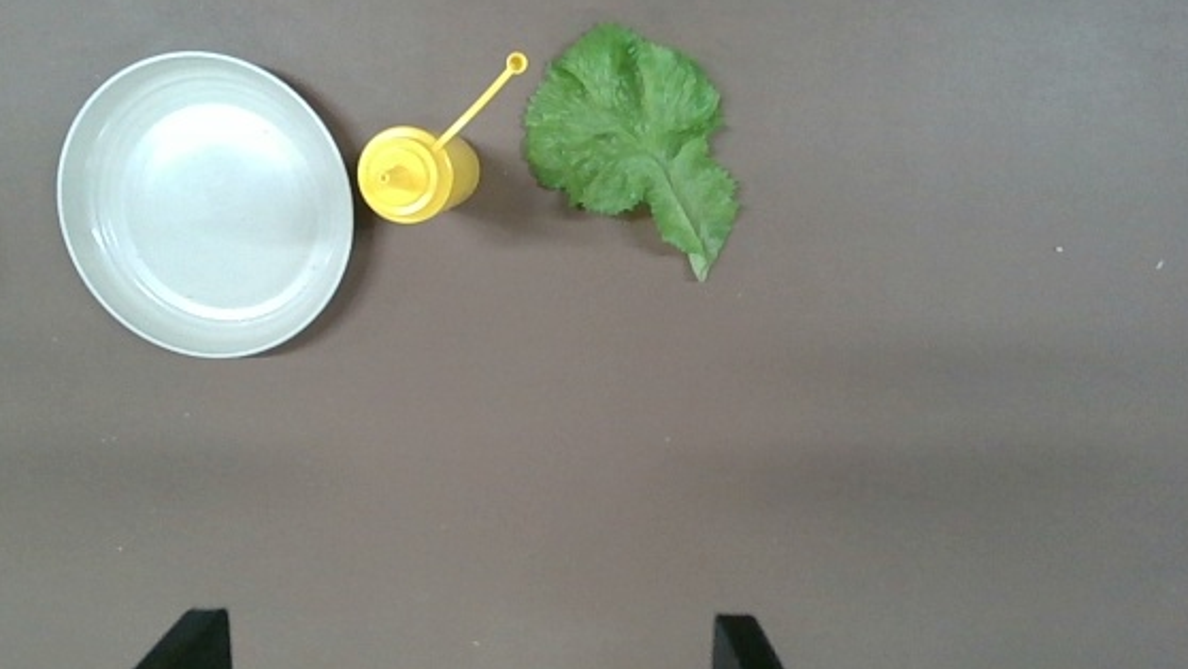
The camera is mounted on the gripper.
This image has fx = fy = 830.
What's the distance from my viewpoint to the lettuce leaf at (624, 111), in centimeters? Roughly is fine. 52 centimeters
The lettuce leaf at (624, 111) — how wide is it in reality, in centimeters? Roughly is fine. 14 centimeters
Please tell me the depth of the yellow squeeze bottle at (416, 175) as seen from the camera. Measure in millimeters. 396 millimeters
